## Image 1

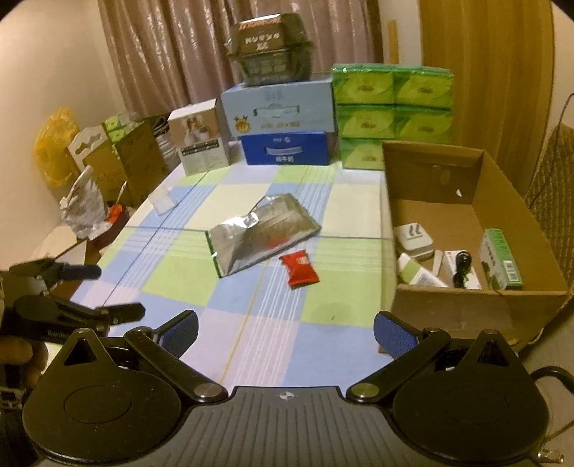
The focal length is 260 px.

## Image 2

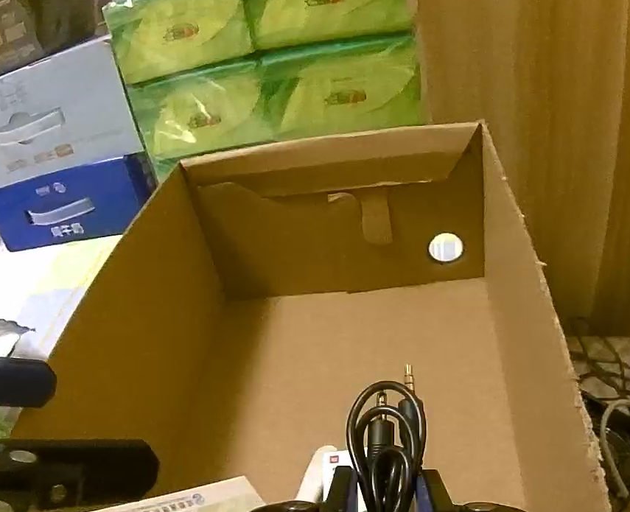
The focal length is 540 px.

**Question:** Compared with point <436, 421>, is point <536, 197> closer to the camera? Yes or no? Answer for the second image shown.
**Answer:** No

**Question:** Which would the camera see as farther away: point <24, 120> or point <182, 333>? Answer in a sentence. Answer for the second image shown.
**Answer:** My answer is point <24, 120>.

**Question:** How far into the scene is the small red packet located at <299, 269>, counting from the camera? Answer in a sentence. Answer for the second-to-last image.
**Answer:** It's roughly 40.6 cm from the lens.

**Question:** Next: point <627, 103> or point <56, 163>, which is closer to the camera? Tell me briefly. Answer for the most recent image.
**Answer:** Looks like point <56, 163>.

